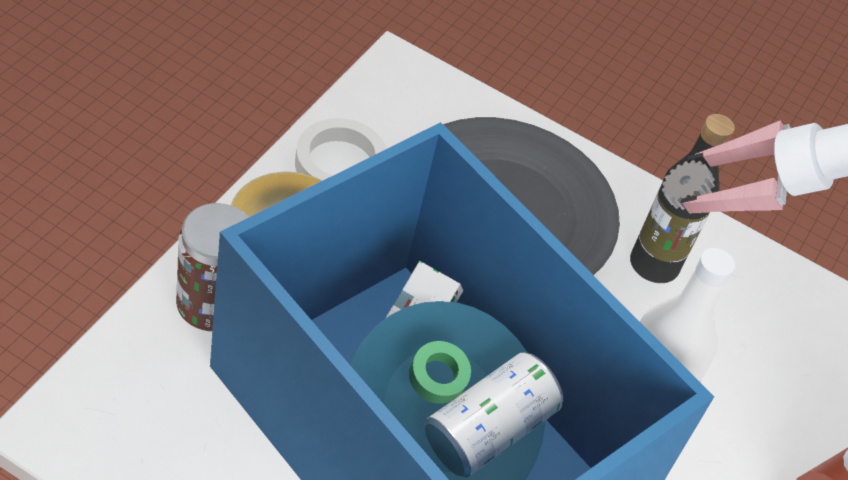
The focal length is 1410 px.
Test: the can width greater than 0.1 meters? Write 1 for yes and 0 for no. 0
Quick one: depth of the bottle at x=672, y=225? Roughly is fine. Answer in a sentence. From the viewpoint of this photo, the bottle at x=672, y=225 is 1.5 meters away.
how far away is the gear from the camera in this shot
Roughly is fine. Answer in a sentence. The gear appears at a camera distance of 1.4 meters.
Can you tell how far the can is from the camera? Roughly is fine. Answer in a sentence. The range from the camera to the can is 1.3 meters.
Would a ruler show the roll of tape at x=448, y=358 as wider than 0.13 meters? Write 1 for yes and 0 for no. 0
